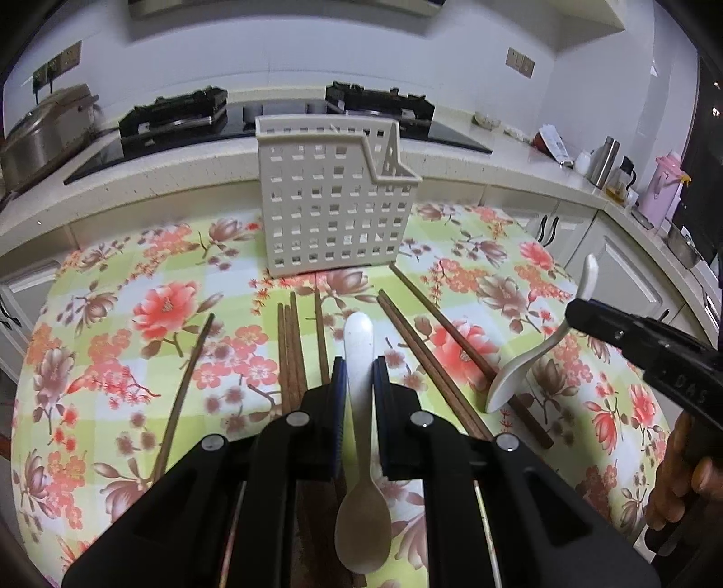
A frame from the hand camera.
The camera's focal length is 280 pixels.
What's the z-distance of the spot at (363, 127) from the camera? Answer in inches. 10.1 inches.
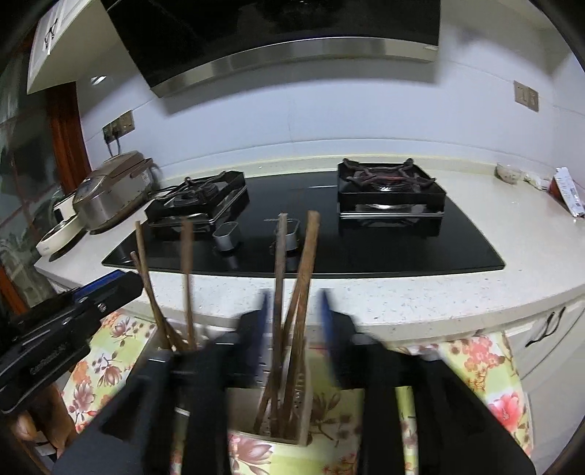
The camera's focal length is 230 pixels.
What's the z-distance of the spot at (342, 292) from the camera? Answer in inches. 10.3 inches.
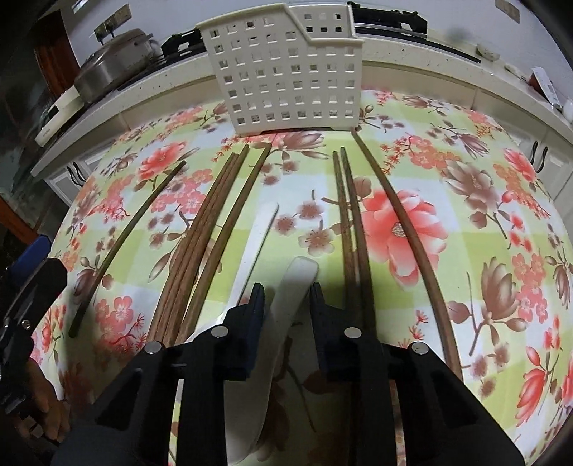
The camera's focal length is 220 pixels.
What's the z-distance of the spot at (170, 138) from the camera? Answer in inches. 11.0 inches.
